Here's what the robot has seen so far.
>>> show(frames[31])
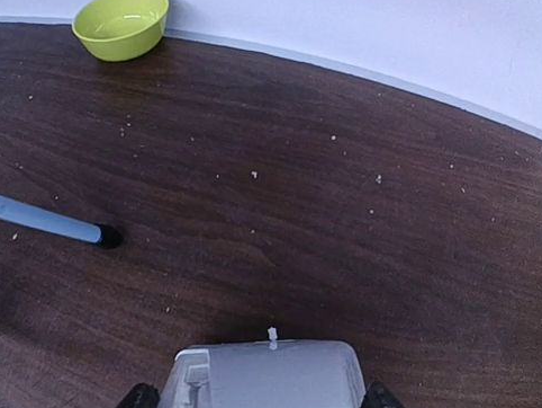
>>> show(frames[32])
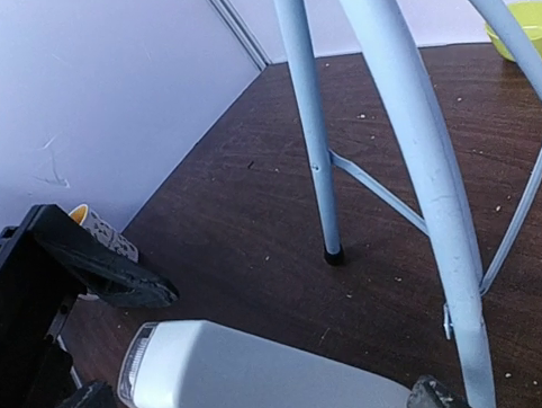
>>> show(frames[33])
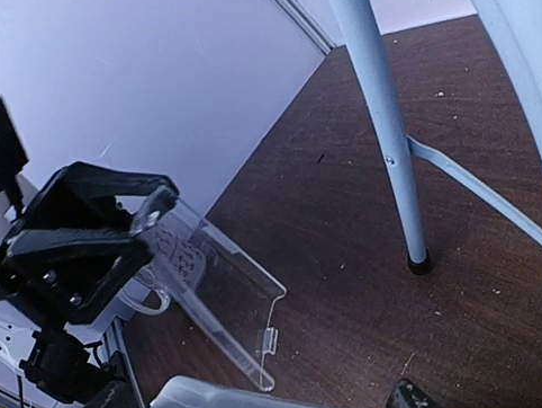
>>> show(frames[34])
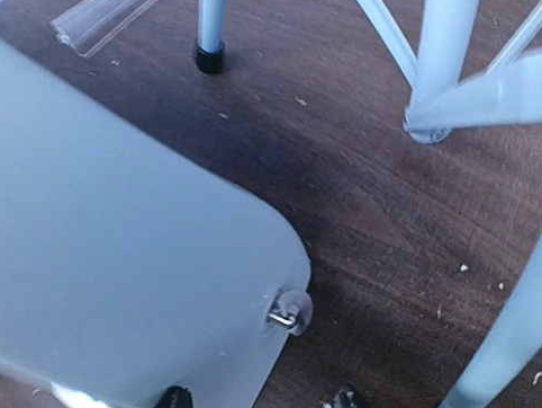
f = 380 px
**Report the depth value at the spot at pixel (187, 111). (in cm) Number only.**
23.6

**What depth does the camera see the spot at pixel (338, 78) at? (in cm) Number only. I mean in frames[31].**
40.4

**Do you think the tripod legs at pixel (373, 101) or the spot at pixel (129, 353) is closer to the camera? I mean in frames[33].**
tripod legs at pixel (373, 101)

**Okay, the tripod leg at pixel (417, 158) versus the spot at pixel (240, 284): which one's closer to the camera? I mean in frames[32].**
tripod leg at pixel (417, 158)

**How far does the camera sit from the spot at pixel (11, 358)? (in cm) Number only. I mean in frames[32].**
14.6

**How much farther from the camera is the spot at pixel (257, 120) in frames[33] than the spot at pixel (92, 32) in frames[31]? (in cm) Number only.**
36.8

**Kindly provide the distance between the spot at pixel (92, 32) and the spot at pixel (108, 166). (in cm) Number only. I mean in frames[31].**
18.9

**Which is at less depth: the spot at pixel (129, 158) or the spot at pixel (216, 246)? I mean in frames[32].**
spot at pixel (216, 246)

